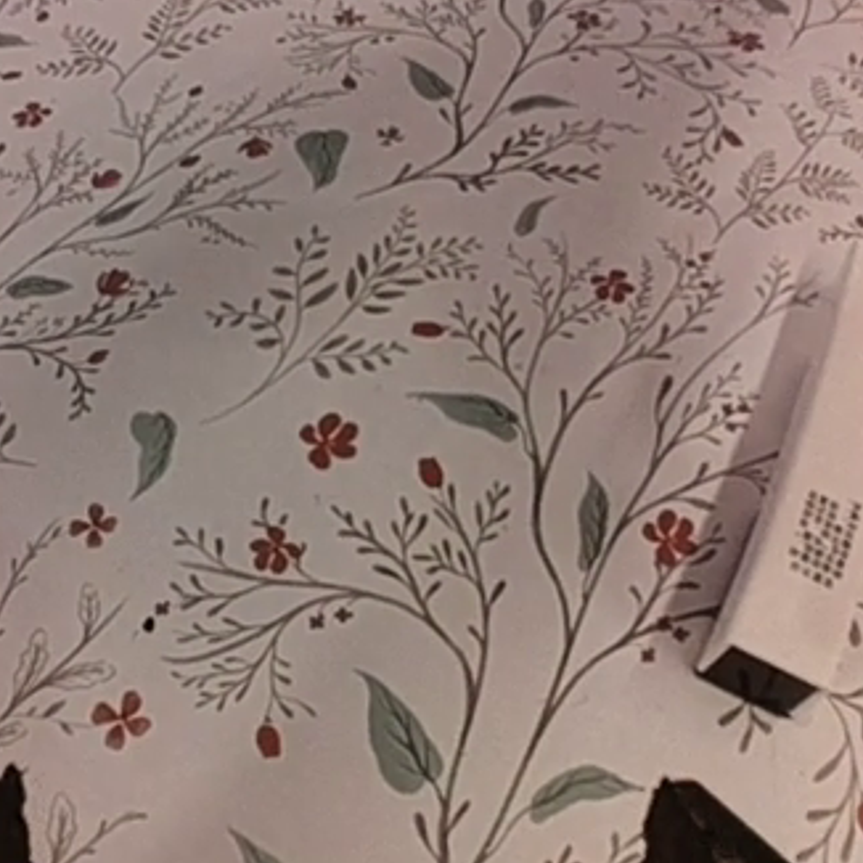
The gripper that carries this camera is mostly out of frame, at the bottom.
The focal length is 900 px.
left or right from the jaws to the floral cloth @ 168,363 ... left
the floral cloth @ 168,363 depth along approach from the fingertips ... 17.9 centimetres
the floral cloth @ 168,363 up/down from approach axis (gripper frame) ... down: 2.4 centimetres
